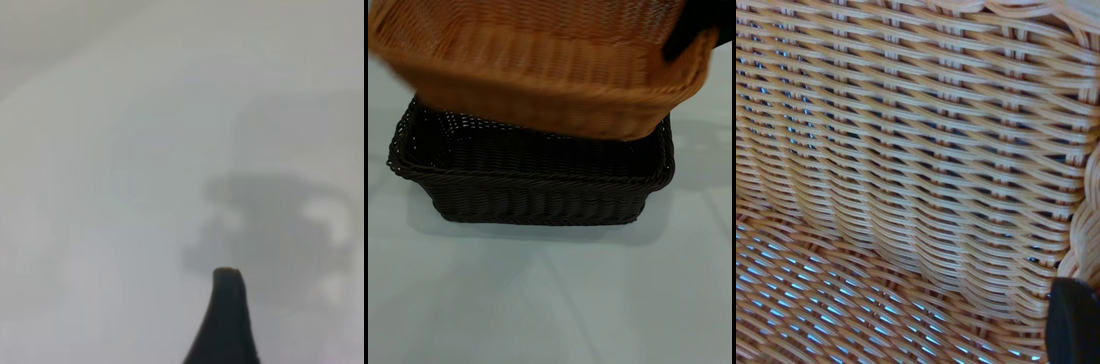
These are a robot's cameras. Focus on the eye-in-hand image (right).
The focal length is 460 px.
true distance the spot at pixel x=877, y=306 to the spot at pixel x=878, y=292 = 0.9 cm
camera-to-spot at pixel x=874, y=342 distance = 23.8 cm
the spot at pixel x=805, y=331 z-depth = 24.8 cm
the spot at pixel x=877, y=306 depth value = 25.6 cm
